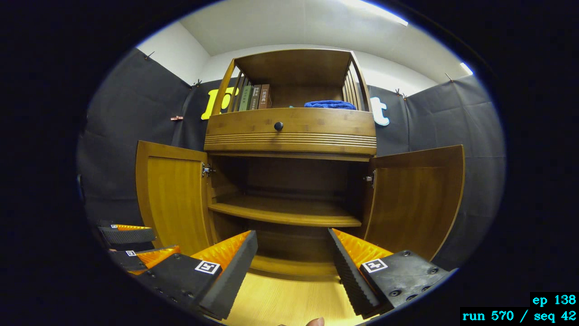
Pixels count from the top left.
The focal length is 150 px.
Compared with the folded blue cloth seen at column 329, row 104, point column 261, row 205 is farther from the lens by 8.7 centimeters.
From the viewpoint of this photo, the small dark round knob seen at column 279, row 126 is 37.8 centimeters away.
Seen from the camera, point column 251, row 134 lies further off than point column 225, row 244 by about 30.1 centimeters.
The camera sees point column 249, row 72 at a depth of 62.1 centimeters.
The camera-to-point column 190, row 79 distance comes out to 84.7 centimeters.
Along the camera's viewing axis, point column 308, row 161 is 77.3 centimeters out.
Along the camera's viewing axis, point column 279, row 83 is 76.2 centimeters out.
